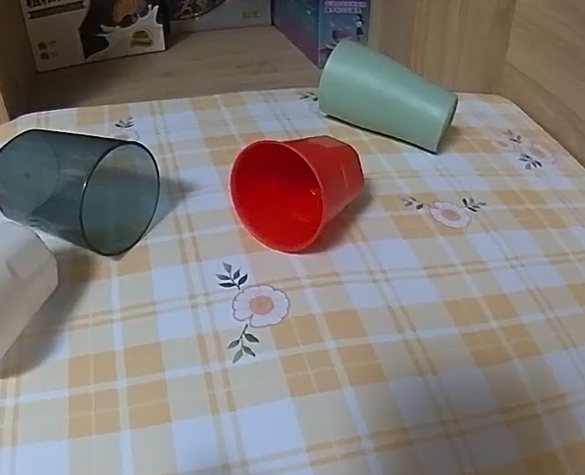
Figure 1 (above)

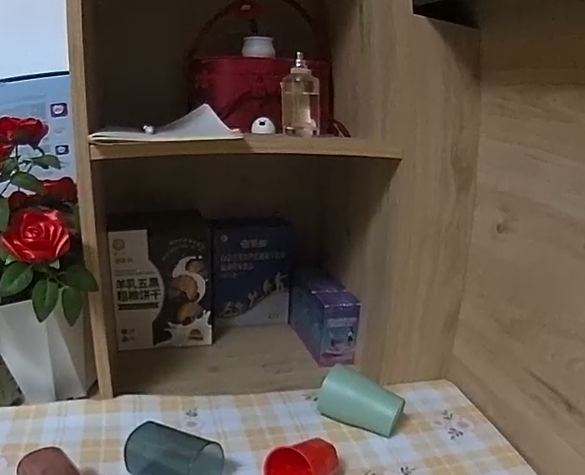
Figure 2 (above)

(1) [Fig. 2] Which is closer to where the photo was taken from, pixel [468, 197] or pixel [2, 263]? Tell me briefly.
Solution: Pixel [2, 263], by the look of it.
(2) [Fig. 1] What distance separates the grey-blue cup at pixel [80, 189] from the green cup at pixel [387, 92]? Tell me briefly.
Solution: About 26.2cm.
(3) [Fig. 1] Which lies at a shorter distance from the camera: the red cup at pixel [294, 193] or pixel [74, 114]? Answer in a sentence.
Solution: The closer one is the red cup at pixel [294, 193].
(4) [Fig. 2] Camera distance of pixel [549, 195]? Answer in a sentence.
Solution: It's 61.2cm away.
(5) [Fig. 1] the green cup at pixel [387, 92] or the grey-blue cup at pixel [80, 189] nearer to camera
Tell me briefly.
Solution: The grey-blue cup, by the look of it.
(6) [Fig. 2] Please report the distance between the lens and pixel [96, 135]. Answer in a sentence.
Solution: It's roughly 59.0cm from the lens.
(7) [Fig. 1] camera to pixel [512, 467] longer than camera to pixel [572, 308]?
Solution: No
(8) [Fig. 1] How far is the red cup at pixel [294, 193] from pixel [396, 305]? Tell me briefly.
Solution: Straight line: 9.9cm.
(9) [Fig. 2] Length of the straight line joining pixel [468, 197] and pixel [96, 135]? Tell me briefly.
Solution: Approximately 53.3cm.
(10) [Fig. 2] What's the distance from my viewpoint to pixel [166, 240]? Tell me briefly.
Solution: 87.1cm, roughly.
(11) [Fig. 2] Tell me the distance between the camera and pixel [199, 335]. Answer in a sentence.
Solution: It's roughly 92.7cm from the lens.
